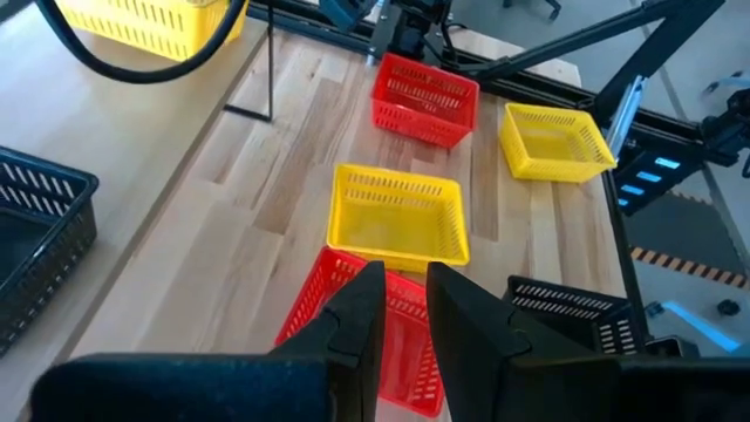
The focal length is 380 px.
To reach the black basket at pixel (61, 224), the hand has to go left.
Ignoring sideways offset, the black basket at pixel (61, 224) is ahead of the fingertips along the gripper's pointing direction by 8.7 cm.
